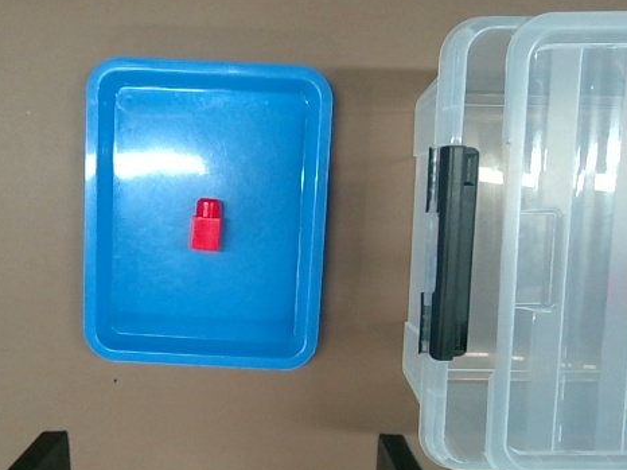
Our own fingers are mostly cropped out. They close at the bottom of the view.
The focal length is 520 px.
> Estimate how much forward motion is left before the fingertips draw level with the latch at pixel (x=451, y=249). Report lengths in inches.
10.6
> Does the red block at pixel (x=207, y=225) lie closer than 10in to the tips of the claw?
nope
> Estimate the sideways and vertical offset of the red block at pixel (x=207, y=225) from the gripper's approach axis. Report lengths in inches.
left by 1.7, up by 2.8
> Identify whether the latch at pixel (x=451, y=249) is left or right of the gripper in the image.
right
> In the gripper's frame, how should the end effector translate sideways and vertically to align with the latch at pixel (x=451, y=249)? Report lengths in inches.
right by 6.7, up by 2.1
